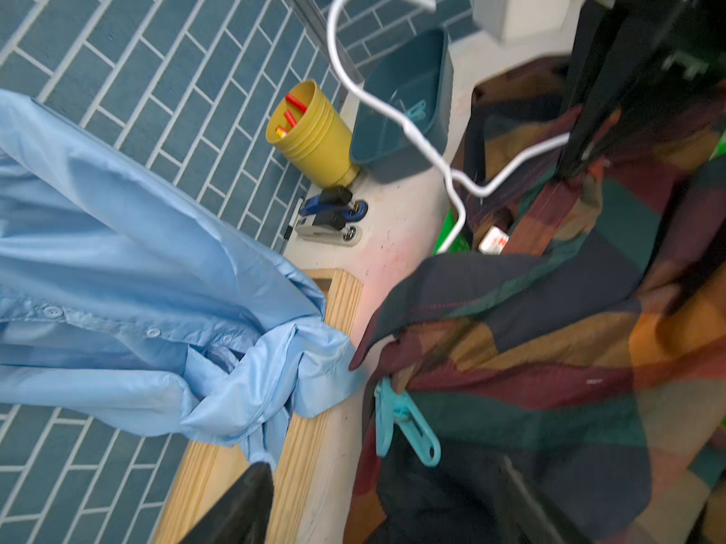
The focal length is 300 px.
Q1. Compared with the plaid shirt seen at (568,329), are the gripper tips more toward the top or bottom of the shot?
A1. Bottom.

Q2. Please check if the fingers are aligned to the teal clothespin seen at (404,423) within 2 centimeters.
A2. No.

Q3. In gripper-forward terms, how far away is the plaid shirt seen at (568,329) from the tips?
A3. 8.9 centimeters.

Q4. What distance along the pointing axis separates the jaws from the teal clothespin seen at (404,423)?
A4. 4.7 centimeters.

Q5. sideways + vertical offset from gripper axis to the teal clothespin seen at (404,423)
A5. 1.1 centimeters to the right and 3.7 centimeters down.

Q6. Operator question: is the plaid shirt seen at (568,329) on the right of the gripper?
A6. Yes.

